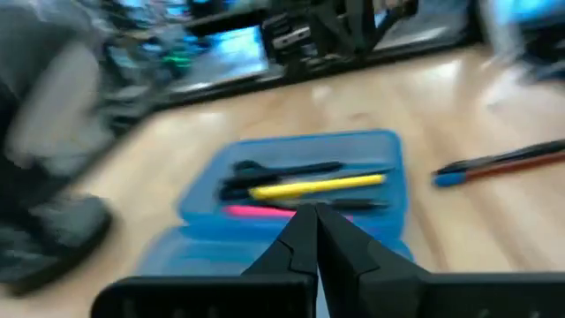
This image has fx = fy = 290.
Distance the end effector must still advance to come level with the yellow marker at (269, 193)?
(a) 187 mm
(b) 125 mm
a
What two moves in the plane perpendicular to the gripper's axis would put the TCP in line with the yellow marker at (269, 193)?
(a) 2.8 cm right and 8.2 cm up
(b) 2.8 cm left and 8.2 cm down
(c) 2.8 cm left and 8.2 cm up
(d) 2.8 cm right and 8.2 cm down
b
